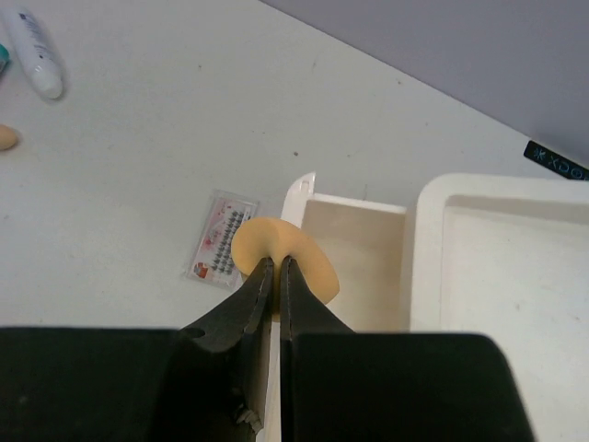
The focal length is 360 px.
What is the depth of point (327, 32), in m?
0.578
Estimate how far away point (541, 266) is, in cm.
20.2
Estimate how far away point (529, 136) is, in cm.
53.2
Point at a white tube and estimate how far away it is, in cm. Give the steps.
Pixel: (35, 55)
Endpoints: (18, 58), (49, 44)
Apparent size = sqrt((49 - 18)**2 + (58 - 44)**2) = 34 px
True size ~ 4.5 cm
Distance = focal length * true size / apparent size = 360 * 4.5 / 34 = 47.6 cm
